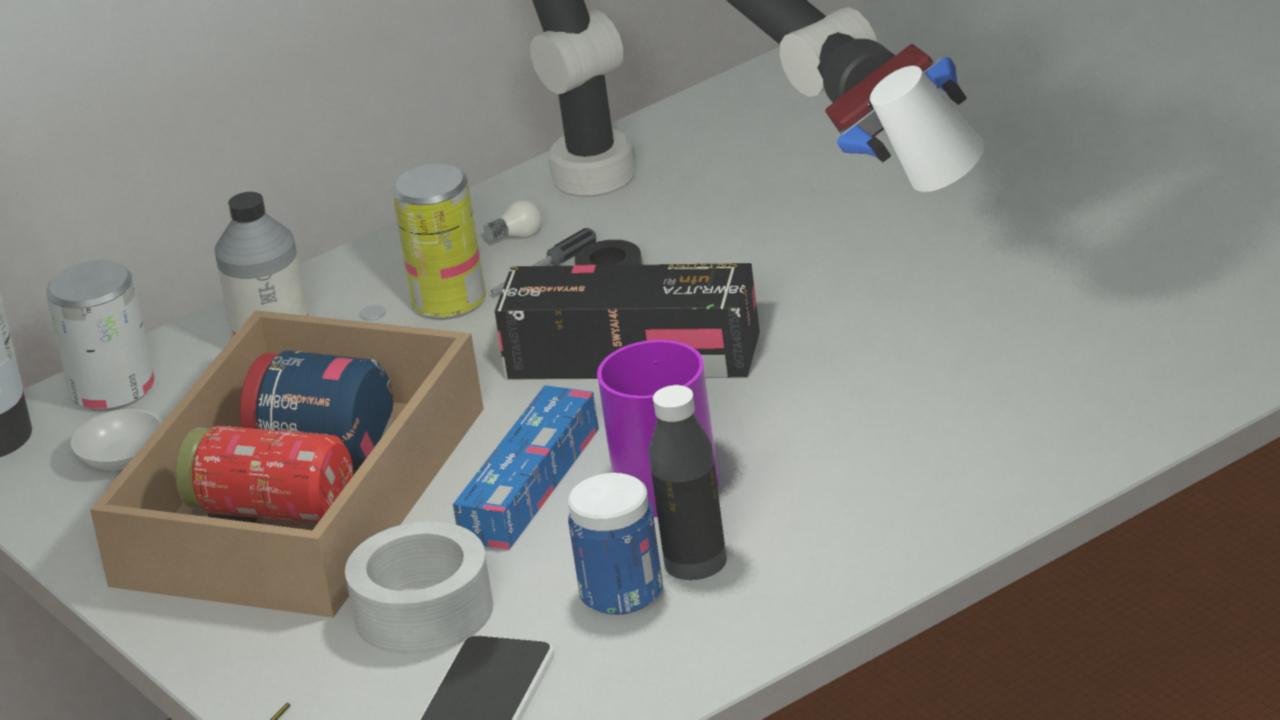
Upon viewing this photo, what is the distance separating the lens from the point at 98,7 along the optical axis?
376.4cm

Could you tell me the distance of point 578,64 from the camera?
357.8cm

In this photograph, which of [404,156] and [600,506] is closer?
[600,506]

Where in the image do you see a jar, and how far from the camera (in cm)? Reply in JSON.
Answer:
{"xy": [262, 472], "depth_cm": 316.7}

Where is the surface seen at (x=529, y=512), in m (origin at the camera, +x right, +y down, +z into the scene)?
(-0.088, 0.121, 3.213)

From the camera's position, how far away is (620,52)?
141.88 inches

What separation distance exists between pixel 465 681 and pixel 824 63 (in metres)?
0.655

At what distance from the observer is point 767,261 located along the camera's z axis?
11.537 feet

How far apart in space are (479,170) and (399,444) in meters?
0.927

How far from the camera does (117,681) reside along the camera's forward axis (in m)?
4.081

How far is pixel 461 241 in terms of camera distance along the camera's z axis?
11.358 ft

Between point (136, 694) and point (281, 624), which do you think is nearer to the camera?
point (281, 624)

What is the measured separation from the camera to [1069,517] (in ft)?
10.284

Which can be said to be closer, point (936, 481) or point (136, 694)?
point (936, 481)

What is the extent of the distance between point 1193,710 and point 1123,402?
2.518ft

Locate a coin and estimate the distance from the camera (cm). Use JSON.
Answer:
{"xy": [372, 312], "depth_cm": 351.9}

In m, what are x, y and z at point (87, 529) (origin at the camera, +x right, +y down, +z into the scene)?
(-0.449, 0.138, 3.285)

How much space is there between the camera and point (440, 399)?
3285mm

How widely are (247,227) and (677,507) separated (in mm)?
542
